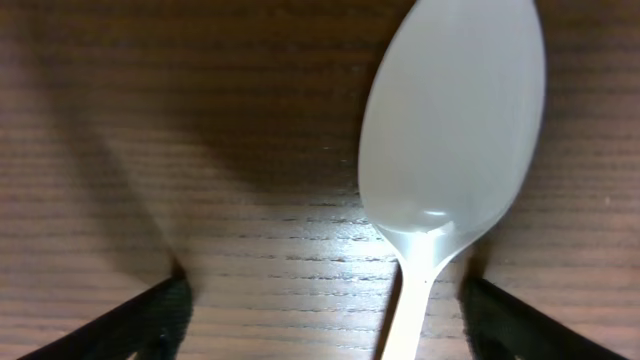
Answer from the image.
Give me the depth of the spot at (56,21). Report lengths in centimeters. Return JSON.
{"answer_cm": 5.8}
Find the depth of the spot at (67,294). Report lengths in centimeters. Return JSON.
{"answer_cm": 9.5}
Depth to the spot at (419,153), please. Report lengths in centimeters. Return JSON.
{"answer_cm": 7.1}
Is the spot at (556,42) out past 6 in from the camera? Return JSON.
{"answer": false}
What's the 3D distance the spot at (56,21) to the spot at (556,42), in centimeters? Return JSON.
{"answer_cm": 9.2}
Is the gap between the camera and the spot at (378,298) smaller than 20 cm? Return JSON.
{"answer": true}
